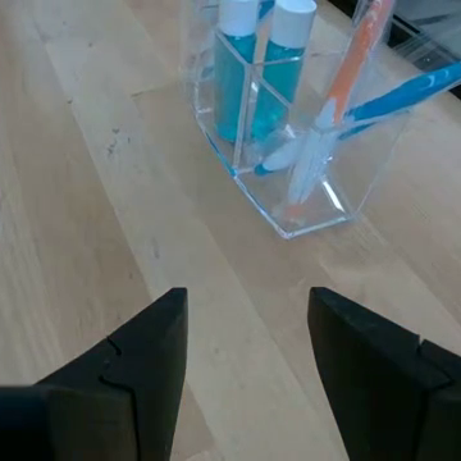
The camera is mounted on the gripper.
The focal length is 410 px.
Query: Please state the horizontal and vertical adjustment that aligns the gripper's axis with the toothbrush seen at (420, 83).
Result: right by 0.084 metres and up by 0.054 metres
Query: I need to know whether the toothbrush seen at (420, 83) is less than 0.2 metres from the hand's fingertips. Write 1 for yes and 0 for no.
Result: 1
